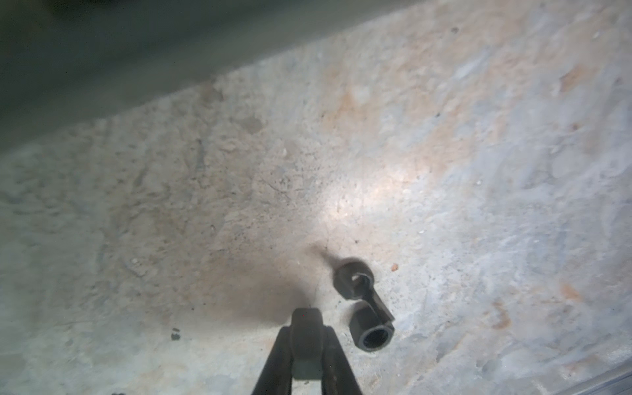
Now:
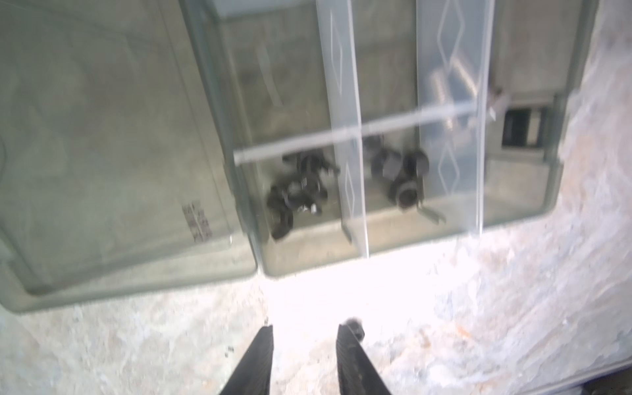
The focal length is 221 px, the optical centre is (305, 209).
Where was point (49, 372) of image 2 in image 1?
out of view
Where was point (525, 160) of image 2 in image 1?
out of view
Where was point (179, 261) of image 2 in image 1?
out of view
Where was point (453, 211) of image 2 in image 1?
out of view
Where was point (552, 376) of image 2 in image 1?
out of view
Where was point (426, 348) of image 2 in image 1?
[501, 328]
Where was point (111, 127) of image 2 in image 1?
out of view
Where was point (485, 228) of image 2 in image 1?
out of view
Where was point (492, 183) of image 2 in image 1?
out of view
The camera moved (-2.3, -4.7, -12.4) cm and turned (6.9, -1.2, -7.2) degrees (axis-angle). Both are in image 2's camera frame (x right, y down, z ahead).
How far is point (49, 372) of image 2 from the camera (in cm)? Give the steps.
Same point in image 1: out of view, so can't triangulate
Depth ≈ 20.5 cm
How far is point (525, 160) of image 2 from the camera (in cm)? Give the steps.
Same point in image 1: out of view, so can't triangulate
Depth ≈ 15.2 cm
